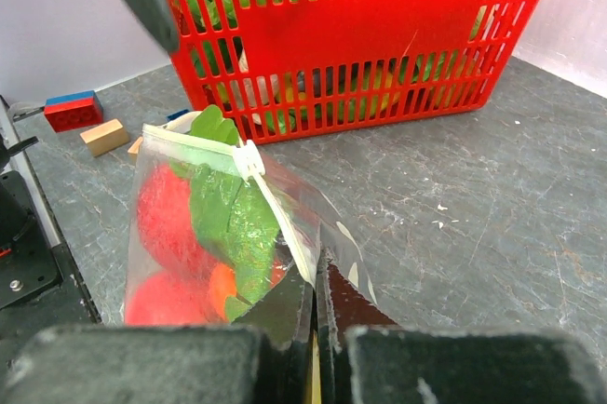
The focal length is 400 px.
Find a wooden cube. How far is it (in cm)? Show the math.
Position in the image: (106, 137)
Edges: (87, 145), (124, 128)
Size in the image = sqrt((124 - 87)**2 + (145 - 128)**2) = 41 px
Real size ~ 5.0 cm
Distance = focal length * real size / size in the image = 400 * 5.0 / 41 = 48.8 cm
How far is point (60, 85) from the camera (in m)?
0.663
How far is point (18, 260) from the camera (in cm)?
40.7
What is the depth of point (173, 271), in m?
0.221
